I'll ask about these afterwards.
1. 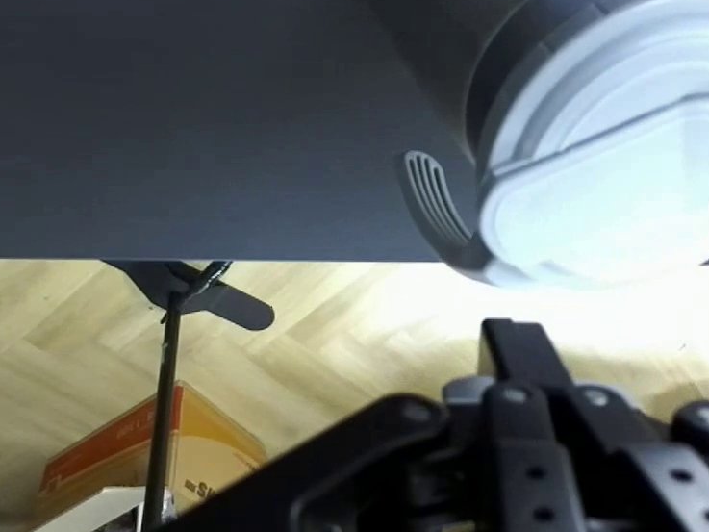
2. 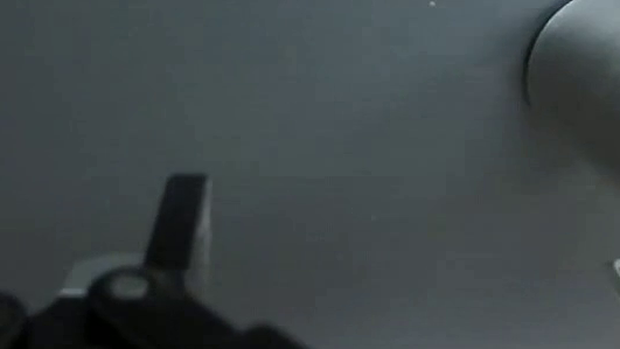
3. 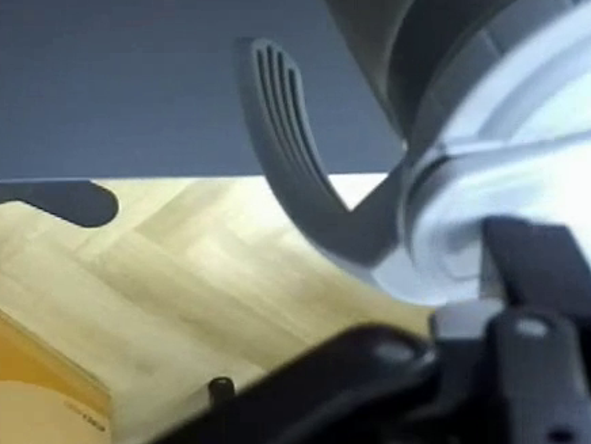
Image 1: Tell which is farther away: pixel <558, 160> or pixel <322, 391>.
pixel <322, 391>
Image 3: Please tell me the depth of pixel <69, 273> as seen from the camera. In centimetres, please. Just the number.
154
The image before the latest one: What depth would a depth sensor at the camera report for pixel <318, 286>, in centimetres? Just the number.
53
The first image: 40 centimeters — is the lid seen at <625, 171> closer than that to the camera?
Yes
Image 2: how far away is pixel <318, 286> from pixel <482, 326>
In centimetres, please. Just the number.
11
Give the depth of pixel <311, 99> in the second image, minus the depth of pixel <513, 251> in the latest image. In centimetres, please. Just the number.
33
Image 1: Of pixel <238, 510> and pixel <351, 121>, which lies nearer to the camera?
pixel <238, 510>
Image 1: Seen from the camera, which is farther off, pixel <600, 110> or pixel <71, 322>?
pixel <71, 322>
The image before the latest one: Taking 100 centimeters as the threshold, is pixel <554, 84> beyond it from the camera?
No
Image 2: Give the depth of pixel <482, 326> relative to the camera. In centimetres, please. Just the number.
55
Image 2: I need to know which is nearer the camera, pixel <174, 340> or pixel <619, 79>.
pixel <174, 340>
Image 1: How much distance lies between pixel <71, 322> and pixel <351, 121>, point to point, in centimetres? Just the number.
116
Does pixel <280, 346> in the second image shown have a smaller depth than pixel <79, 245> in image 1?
Yes
